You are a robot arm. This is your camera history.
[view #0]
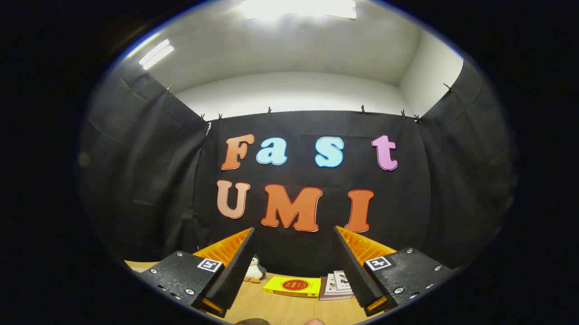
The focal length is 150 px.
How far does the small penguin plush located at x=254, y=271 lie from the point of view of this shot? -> 0.61 m
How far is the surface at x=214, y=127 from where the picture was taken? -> 1.41 m
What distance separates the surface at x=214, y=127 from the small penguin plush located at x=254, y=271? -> 1.56 m
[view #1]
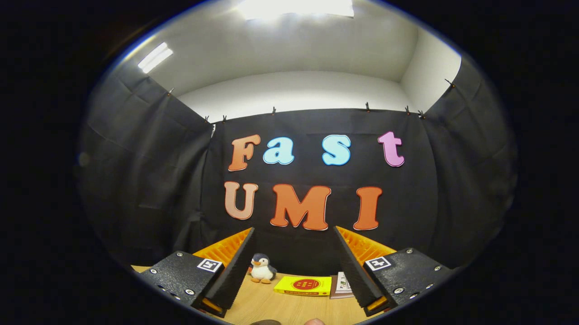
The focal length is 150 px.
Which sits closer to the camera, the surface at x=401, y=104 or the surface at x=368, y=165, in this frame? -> the surface at x=368, y=165
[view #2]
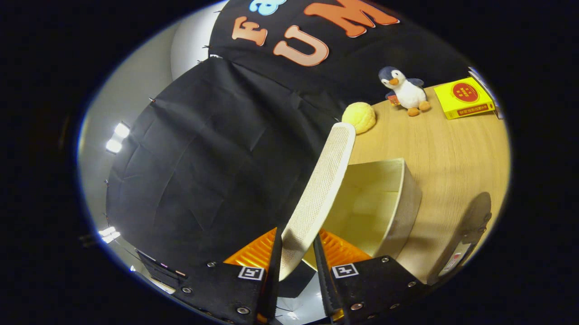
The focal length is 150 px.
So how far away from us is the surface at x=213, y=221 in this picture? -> 0.77 m
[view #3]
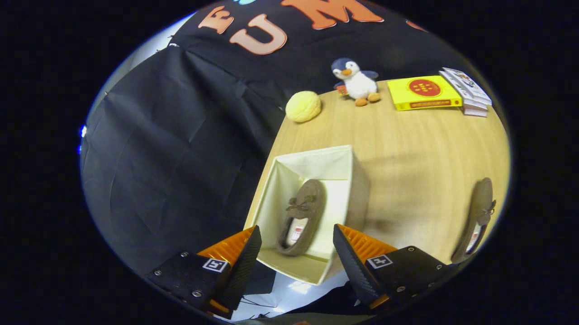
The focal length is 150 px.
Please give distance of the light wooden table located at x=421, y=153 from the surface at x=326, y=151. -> 0.28 m
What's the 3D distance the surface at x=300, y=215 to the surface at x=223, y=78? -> 1.07 m
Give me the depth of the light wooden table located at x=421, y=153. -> 0.29 m
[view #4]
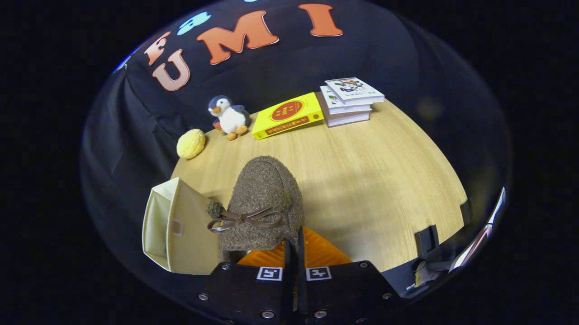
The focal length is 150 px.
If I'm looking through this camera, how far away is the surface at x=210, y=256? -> 0.26 m
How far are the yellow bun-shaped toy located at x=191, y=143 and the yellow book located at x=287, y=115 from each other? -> 0.49 m
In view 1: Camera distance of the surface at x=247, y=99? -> 1.82 m
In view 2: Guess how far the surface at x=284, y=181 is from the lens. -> 1.04 m
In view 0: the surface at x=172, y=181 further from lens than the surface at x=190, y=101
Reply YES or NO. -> NO
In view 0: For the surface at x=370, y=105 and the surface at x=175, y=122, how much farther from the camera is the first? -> 0.64 m
